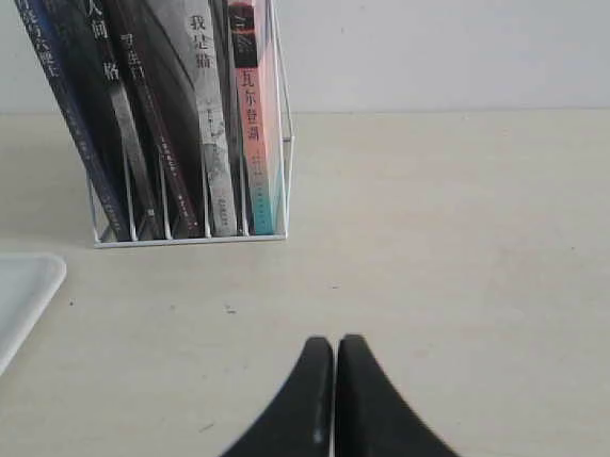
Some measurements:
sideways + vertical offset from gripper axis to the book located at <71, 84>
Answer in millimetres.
187 mm left / 39 mm up.
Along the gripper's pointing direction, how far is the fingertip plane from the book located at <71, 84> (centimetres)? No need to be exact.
Approximately 29 cm.
